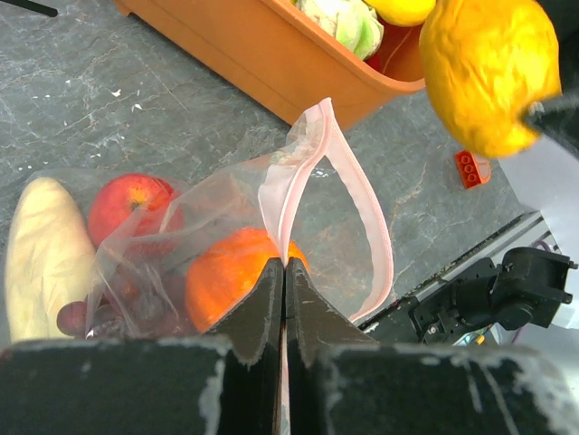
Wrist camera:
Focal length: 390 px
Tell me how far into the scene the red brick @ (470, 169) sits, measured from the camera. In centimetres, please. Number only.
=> 64.0
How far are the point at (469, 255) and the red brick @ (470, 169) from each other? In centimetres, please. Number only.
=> 14.0
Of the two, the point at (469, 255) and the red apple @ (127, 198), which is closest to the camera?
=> red apple @ (127, 198)
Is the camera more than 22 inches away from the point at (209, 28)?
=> No
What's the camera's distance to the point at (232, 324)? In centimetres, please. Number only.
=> 8.6
